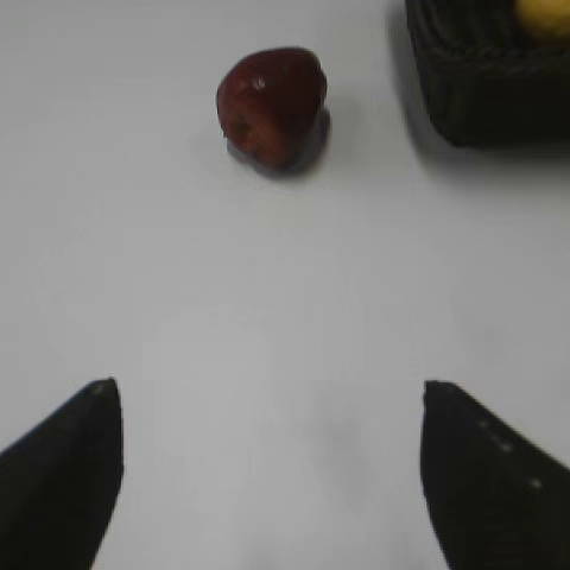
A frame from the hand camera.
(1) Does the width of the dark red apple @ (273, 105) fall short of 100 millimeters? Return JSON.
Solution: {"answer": true}
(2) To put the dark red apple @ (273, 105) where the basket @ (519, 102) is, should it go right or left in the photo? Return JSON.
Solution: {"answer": "right"}
